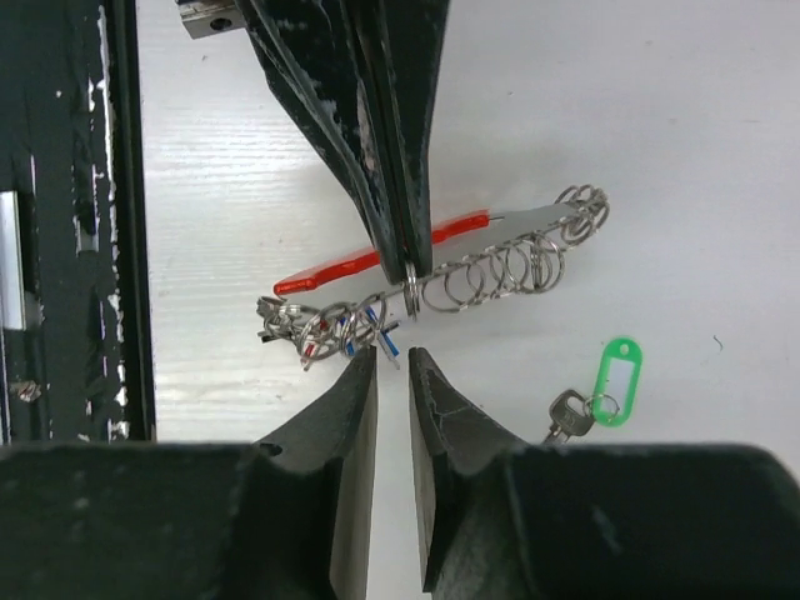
Direction in the image for moving the green-tagged key to the red handle? Answer up or down.
Up
Would a person carrying the green-tagged key over to the red handle have to move it toward the right or the left side of the photo?
Left
From what you can see, is the green-tagged key too wide to fit between fingers opened to 5 centimeters? Write 1 for yes and 0 for no.
0
